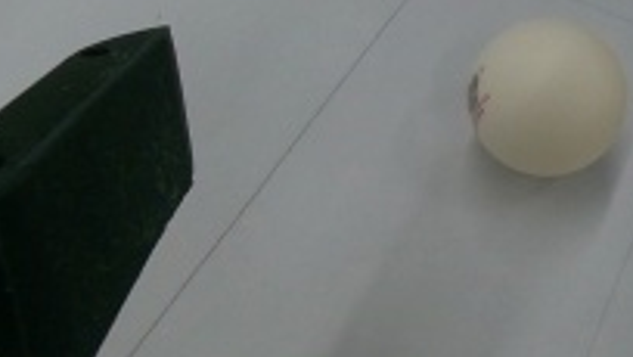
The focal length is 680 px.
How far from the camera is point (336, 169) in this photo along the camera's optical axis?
182mm

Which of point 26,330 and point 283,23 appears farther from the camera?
point 283,23

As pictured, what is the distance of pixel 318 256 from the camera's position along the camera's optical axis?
0.171 m

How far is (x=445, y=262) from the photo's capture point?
0.167m

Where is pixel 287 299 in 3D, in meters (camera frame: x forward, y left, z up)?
(0.166, 0.006, -0.028)

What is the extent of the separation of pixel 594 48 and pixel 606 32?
56 mm

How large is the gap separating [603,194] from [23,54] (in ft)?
0.555

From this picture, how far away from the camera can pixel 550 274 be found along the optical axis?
0.163 meters

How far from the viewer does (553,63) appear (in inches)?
5.87

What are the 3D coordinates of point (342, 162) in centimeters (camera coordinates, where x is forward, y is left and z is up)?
(18.3, -0.8, 0.4)

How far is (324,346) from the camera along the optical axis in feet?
0.525

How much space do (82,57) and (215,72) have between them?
0.111 m

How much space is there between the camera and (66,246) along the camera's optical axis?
7.7 centimetres

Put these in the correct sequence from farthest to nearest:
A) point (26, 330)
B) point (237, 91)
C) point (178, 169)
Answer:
point (237, 91) > point (178, 169) > point (26, 330)

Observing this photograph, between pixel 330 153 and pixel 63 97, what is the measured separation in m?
0.108

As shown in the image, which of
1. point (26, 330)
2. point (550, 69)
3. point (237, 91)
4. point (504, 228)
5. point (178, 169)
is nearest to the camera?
point (26, 330)

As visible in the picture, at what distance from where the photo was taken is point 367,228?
173 mm

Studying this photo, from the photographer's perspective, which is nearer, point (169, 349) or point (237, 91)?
point (169, 349)

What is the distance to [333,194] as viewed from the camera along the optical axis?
179mm

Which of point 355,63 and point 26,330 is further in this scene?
point 355,63

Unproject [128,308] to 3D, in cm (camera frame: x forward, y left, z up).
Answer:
(16.8, 4.2, -3.0)

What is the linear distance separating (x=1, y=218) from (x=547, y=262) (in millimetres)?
130

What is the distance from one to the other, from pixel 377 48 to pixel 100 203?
0.436 feet
